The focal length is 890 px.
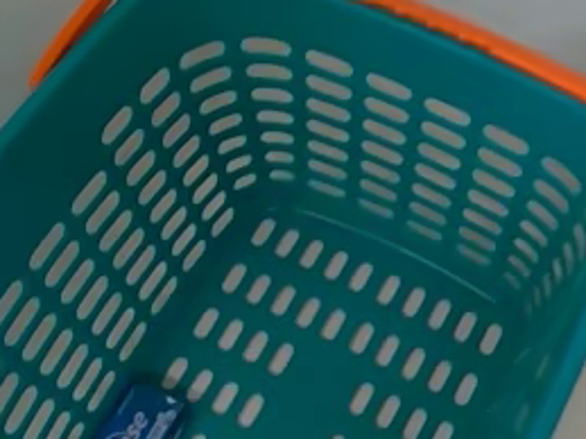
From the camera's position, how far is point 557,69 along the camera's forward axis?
16.00 inches

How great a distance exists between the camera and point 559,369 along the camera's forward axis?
321 mm

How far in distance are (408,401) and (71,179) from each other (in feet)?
0.770

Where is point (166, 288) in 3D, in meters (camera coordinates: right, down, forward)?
(-0.074, 0.042, 0.534)

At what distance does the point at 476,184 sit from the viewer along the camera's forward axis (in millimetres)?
486

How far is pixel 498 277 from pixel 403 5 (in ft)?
0.620

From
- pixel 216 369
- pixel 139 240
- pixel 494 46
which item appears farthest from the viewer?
pixel 216 369

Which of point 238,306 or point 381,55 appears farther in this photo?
point 238,306

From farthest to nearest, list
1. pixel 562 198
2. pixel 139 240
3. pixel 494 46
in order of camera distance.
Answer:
pixel 139 240 > pixel 562 198 > pixel 494 46

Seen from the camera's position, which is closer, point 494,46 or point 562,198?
point 494,46

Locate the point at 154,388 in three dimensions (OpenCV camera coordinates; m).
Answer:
(-0.080, 0.100, 0.522)

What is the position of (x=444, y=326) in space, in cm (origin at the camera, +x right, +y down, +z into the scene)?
(9.5, 6.7, 54.3)

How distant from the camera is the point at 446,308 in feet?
1.806

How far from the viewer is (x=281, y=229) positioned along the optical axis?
58.3 centimetres

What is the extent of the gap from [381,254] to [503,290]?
0.272ft

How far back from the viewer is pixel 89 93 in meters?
0.410

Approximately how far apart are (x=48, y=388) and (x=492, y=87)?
0.890 ft

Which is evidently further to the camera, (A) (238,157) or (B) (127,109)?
(A) (238,157)

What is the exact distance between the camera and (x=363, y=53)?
451 mm

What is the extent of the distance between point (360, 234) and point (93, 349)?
186 mm

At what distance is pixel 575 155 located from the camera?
418 mm

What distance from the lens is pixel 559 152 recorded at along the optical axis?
427 mm

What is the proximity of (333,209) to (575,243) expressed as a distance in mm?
185
